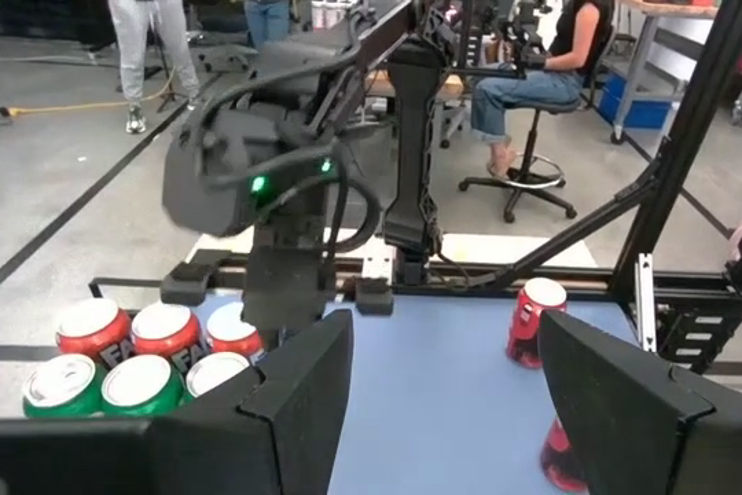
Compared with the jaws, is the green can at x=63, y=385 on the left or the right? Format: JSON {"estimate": "left"}
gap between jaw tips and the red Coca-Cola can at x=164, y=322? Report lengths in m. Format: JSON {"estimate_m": 0.432}
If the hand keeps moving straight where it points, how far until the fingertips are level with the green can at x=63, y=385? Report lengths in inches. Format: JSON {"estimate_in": 8.7}
